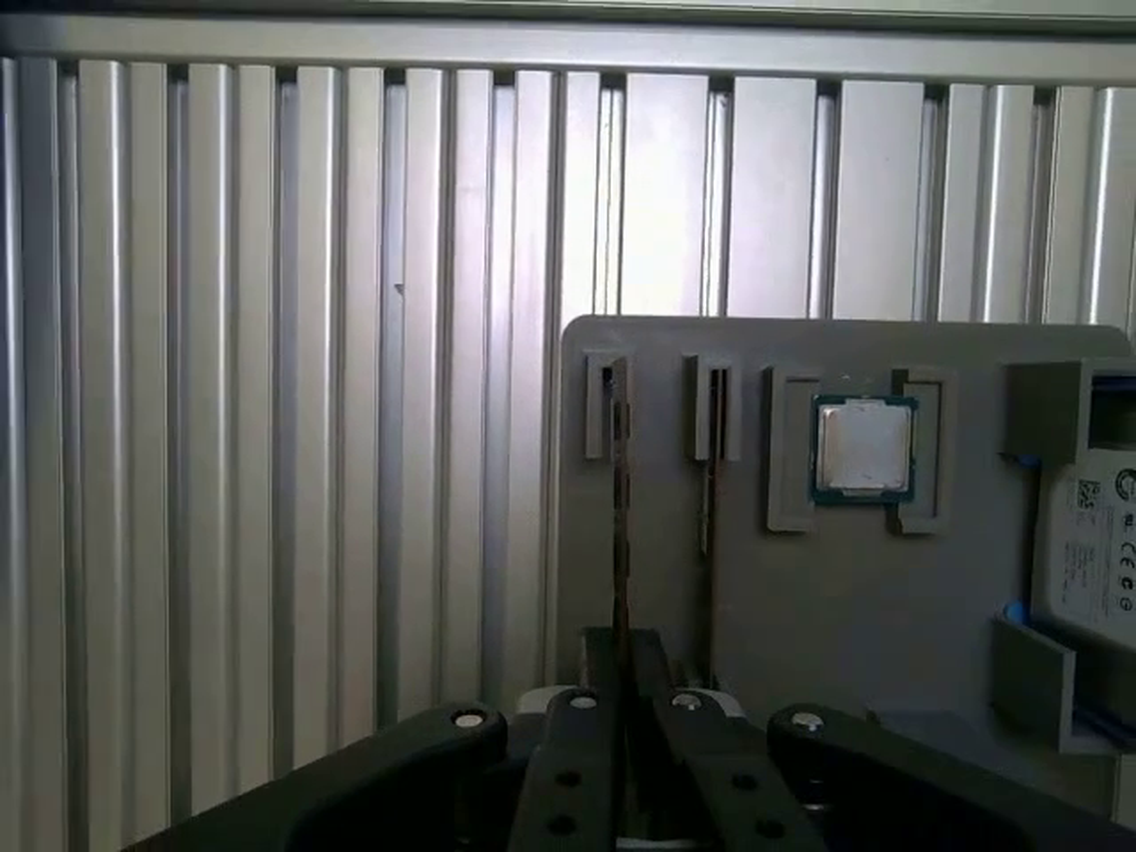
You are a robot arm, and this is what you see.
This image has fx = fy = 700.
Toward the square processor chip, the grey parts tray @ (849, 607) must move in the image in this vertical direction: up.
To reach the horizontal middle of the picture, the square processor chip must slide left.
